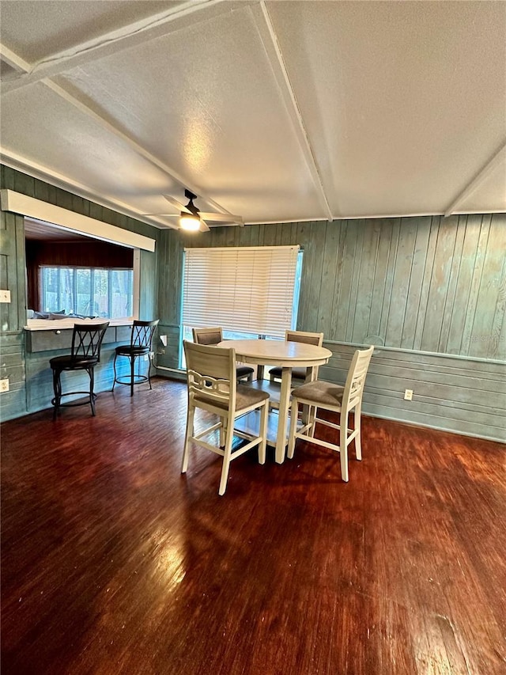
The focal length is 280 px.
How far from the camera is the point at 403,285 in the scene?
3316 millimetres

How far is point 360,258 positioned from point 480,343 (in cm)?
162

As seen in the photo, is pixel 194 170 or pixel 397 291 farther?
pixel 397 291

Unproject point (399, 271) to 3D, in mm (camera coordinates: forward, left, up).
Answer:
(3320, -1749, 792)

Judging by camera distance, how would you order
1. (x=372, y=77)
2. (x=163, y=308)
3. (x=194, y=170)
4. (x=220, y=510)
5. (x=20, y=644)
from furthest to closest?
(x=163, y=308) > (x=194, y=170) > (x=220, y=510) > (x=372, y=77) > (x=20, y=644)

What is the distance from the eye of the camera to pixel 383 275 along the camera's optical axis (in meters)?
3.39

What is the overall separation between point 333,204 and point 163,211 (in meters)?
2.23

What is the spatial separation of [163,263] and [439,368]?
4199 mm

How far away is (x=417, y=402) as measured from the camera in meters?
3.31

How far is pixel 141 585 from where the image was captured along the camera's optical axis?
1275 mm

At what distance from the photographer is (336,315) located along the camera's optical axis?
11.9 feet

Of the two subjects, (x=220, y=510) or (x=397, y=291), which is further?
(x=397, y=291)

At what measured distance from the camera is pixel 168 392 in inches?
155

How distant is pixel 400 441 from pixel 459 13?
3026 millimetres

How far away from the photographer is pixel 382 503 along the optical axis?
1926 millimetres

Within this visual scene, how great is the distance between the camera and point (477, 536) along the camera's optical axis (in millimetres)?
1692

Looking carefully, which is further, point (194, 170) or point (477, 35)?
point (194, 170)

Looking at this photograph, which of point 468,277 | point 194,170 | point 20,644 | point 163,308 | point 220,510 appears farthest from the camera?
point 163,308

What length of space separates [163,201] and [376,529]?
12.0ft

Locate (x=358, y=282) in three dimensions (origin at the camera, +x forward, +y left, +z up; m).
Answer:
(3.50, -1.33, 0.70)

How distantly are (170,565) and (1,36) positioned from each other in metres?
2.57

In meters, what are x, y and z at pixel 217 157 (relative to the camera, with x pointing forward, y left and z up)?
(2.14, 0.27, 1.38)

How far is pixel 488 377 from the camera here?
306 cm
